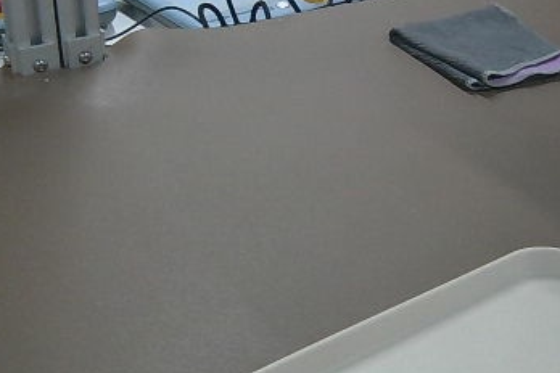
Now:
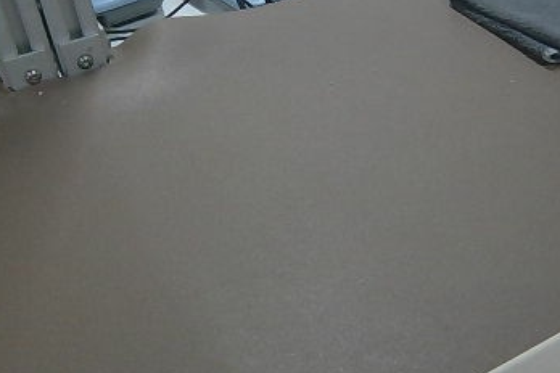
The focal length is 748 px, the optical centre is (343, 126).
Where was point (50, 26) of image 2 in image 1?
[60, 22]
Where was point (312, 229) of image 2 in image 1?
[298, 194]
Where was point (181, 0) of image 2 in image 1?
[132, 21]
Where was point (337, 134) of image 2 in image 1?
[308, 129]
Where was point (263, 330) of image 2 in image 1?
[270, 259]
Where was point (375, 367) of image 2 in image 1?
[358, 285]
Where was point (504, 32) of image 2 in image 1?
[434, 64]
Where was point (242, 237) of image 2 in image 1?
[242, 197]
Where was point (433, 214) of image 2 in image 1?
[390, 189]
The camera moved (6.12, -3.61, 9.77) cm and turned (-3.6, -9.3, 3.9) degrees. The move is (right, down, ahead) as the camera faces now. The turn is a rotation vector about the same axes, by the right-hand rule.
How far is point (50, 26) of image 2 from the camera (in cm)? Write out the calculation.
Same point in image 1: (60, 22)
Lens distortion: small
Corrected for the turn = (60, 22) rotated by (3.6, 9.3, -3.9) degrees = (182, -6)
Parallax in x = 182 - 50 = 132 px
Pixels from centre = 182 - 343 = -161 px
Depth = (focal length * move right - pixels from centre * move ahead) / parallax = (748 * 6.12 - (-161) * 9.77) / 132 = (4577.76 - (-1572.97)) / 132 = 6150.73 / 132 = 46.6 cm
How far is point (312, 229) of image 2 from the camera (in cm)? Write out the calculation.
Same point in image 1: (298, 194)
Lens distortion: small
Corrected for the turn = (298, 194) rotated by (3.6, 9.3, -3.9) degrees = (423, 146)
Parallax in x = 423 - 312 = 111 px
Pixels from centre = 423 - 343 = 80 px
Depth = (focal length * move right - pixels from centre * move ahead) / parallax = (748 * 6.12 - 80 * 9.77) / 111 = (4577.76 - 781.6) / 111 = 3796.16 / 111 = 34.2 cm
